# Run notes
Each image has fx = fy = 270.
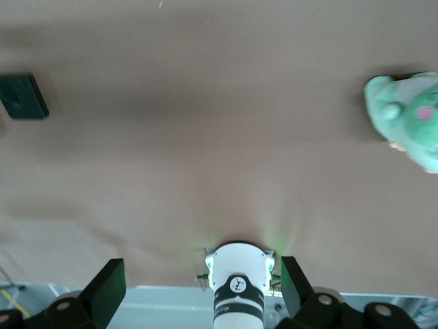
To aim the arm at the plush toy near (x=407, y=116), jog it 255 mm to the right and 103 mm up.
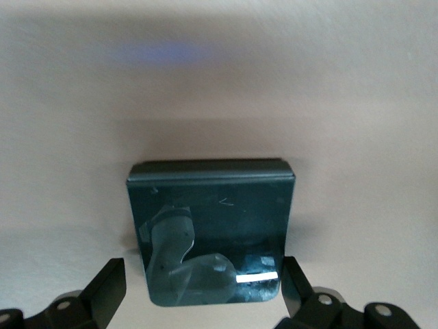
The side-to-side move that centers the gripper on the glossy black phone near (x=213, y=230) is 7 mm to the right.
